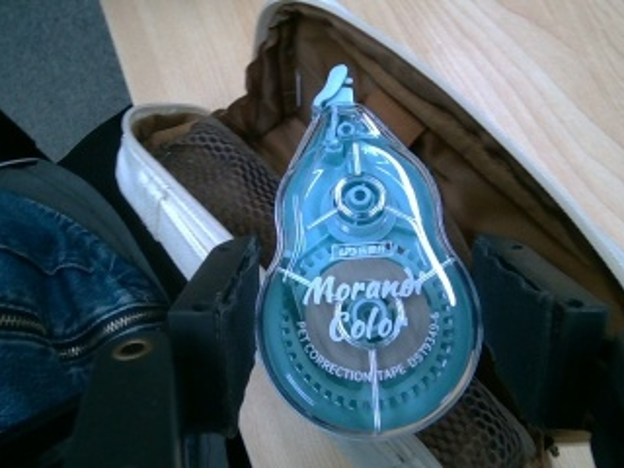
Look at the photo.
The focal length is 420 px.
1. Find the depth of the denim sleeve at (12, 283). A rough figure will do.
approx. 0.23 m
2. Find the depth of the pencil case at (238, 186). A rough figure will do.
approx. 0.17 m
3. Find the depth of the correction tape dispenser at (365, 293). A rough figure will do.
approx. 0.09 m
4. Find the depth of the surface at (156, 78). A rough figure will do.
approx. 0.28 m
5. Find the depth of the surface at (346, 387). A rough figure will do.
approx. 0.09 m
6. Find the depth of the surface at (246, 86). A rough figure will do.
approx. 0.20 m
